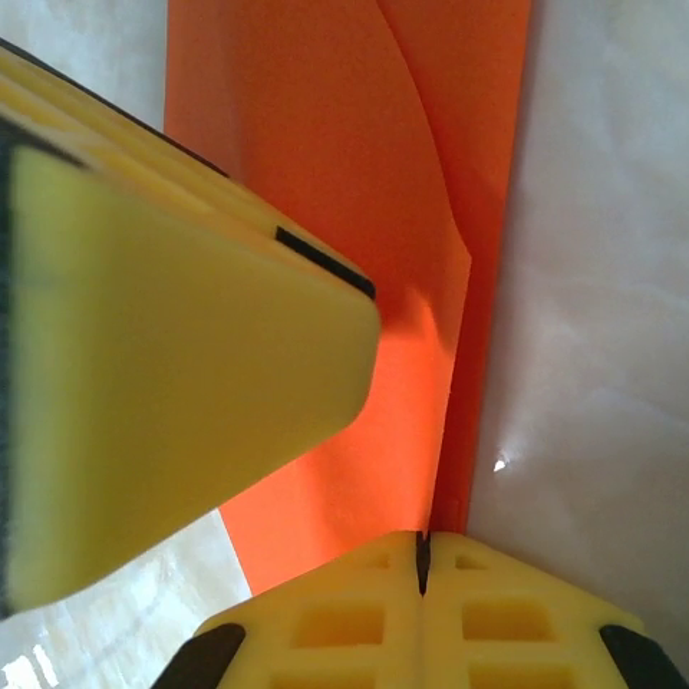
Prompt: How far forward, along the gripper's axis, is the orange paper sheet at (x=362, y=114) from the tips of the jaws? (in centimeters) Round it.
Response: Close to 3 centimeters.

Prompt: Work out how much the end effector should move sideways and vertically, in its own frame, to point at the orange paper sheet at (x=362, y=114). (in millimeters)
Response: Move the gripper 10 millimeters left and 67 millimeters up.

